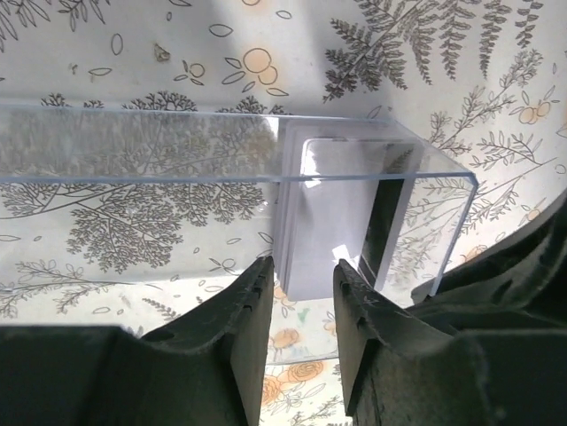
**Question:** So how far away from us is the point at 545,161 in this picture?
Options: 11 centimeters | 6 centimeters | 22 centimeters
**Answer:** 22 centimeters

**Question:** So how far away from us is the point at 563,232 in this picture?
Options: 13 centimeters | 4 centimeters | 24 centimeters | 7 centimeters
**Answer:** 7 centimeters

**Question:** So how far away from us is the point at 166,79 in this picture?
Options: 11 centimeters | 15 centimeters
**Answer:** 15 centimeters

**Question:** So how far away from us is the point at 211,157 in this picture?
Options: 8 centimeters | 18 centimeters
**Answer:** 18 centimeters

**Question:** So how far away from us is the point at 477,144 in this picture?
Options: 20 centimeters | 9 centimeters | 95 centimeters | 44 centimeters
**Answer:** 20 centimeters

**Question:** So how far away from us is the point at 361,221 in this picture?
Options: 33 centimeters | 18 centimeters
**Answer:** 18 centimeters

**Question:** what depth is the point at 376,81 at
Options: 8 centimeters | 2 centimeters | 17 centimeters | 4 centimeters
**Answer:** 17 centimeters

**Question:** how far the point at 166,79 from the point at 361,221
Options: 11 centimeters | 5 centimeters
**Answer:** 11 centimeters

